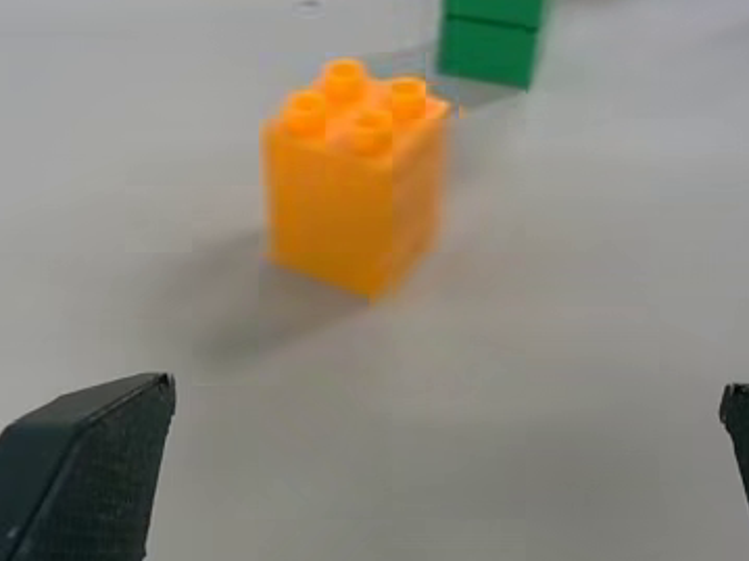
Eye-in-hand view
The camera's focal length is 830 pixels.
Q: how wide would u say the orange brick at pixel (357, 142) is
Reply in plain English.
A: The width across the orange brick at pixel (357, 142) works out to 4.2 cm.
